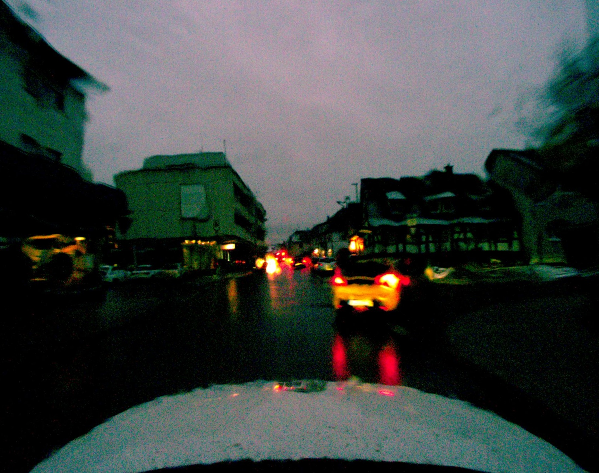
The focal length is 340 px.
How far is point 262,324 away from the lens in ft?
24.8

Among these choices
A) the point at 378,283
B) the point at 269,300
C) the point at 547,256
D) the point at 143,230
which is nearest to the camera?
the point at 378,283

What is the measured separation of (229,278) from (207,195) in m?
13.1

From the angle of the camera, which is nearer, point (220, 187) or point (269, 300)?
point (269, 300)

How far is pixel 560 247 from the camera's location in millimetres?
25575

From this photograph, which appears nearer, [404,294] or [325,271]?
[404,294]

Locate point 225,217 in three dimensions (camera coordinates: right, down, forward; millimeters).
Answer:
(-8019, -1981, 36353)

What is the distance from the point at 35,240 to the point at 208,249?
25792 millimetres

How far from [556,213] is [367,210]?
46.4 ft

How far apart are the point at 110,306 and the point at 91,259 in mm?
2783

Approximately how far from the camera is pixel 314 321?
7673mm

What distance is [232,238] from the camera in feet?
119

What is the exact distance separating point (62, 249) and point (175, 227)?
25243mm

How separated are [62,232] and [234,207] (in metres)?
25.4

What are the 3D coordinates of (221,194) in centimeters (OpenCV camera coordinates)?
(-858, -446, 3650)

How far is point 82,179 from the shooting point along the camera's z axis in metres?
12.3

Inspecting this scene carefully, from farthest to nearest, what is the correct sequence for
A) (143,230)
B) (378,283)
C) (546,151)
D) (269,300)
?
1. (143,230)
2. (269,300)
3. (378,283)
4. (546,151)

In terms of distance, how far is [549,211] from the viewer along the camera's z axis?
84.9 ft

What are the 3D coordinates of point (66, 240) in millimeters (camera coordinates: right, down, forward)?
(-8254, 153, 11763)

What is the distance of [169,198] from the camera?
3659cm

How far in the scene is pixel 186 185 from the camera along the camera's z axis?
3642 centimetres

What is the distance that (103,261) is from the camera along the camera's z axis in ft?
44.6
